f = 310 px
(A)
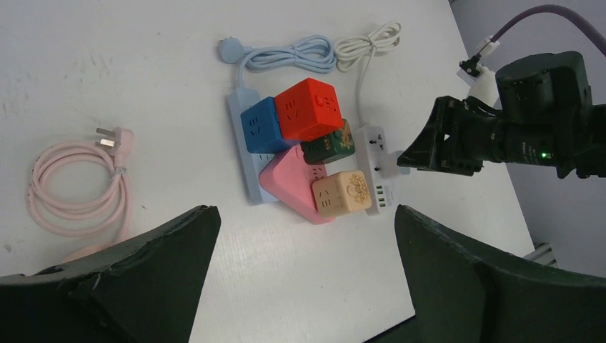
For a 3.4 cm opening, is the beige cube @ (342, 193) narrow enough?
no
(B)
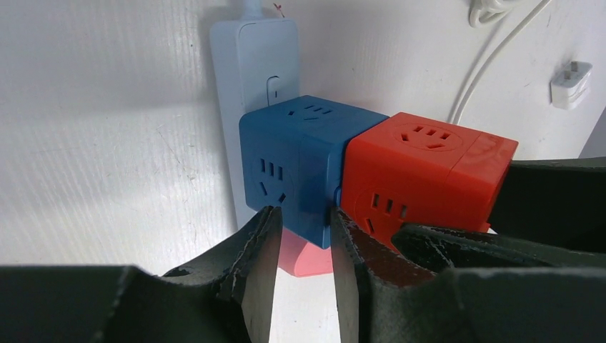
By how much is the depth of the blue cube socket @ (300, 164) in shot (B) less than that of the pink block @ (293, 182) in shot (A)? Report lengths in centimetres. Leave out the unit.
28.5
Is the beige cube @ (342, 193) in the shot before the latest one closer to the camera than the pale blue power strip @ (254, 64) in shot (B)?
no
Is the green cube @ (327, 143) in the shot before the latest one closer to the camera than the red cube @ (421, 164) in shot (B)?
no
